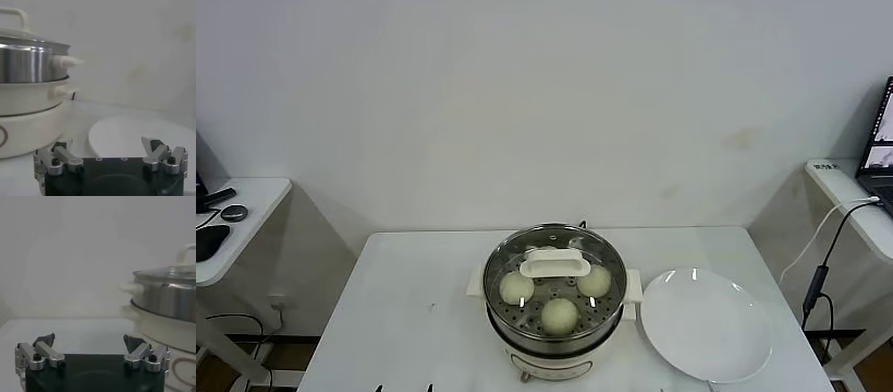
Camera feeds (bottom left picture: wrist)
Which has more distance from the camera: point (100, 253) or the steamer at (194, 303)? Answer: I'd go with point (100, 253).
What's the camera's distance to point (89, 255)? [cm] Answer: 71.1 cm.
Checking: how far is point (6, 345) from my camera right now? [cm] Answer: Depth: 50.9 cm.
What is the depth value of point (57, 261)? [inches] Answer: Maybe 27.7 in.
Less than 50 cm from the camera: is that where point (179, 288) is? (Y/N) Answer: Y
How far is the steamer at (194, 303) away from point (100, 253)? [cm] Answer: Roughly 47.0 cm.
